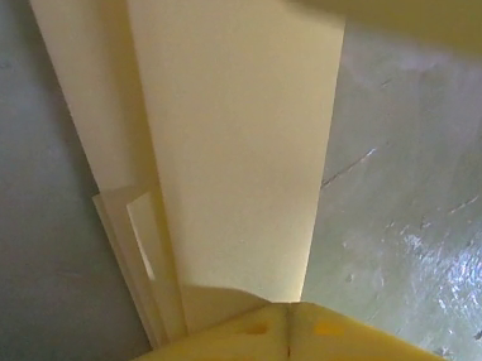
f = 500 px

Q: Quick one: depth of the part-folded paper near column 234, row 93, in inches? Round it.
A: Around 3 inches.
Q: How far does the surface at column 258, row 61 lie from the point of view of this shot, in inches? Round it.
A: 3 inches, roughly.
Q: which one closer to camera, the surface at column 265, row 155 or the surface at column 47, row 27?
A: the surface at column 47, row 27
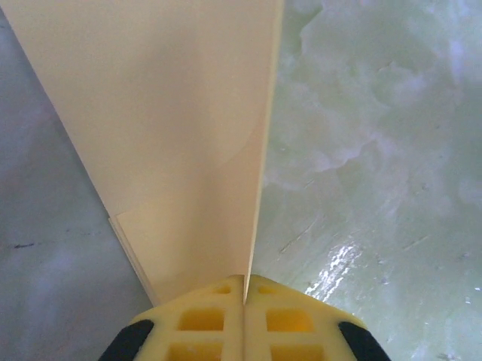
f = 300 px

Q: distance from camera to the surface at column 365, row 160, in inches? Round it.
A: About 5 inches.
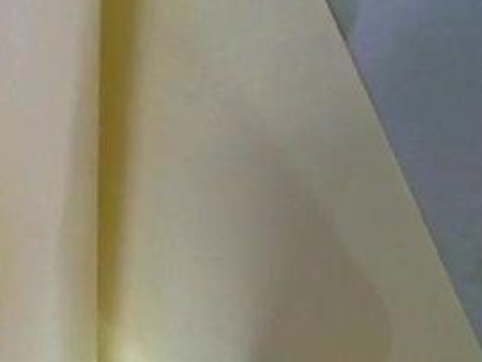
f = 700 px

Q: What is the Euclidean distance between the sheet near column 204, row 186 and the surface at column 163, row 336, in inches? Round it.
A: Roughly 1 inch.
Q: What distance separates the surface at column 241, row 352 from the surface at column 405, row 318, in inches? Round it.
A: Roughly 1 inch.
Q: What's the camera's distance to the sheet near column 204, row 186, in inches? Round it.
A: Estimated at 3 inches.
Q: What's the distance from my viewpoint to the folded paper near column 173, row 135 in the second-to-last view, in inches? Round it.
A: Approximately 4 inches.
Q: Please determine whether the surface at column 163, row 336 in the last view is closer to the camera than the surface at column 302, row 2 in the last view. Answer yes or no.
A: no
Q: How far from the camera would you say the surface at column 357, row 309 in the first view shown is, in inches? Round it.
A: Approximately 4 inches.
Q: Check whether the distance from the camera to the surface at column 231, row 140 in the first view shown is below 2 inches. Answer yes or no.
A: no
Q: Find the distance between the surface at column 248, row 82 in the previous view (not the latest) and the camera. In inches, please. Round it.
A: I'd estimate 4 inches.
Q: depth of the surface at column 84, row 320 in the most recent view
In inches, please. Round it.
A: Looks like 4 inches.
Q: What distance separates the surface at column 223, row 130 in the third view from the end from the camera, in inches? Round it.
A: Roughly 3 inches from the viewpoint.
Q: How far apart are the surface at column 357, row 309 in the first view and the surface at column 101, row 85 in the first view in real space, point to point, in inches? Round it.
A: Estimated: 3 inches.
